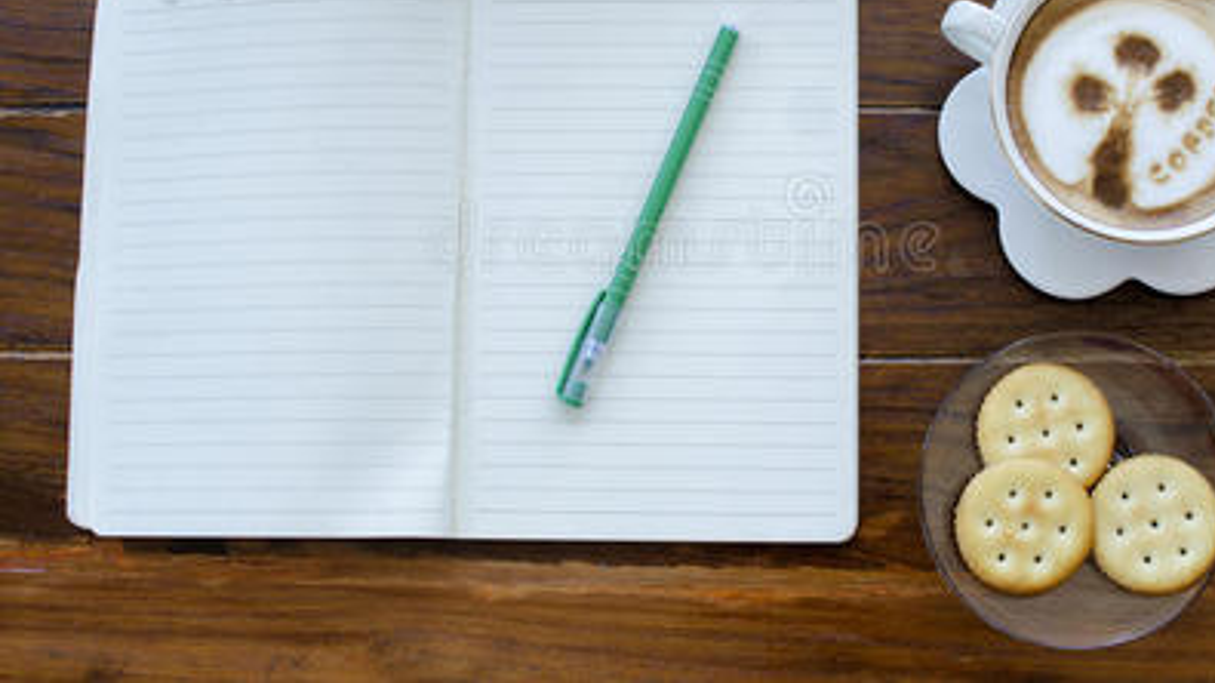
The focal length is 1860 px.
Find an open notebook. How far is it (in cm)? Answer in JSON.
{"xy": [462, 250], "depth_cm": 68.6}
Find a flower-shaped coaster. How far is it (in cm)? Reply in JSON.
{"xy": [1059, 238], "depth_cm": 67.3}
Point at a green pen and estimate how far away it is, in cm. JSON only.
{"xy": [641, 229], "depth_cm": 67.8}
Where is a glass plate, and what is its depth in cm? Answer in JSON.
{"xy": [1139, 429], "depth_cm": 66.4}
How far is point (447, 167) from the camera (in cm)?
68.7
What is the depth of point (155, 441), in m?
0.685
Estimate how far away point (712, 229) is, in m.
0.685
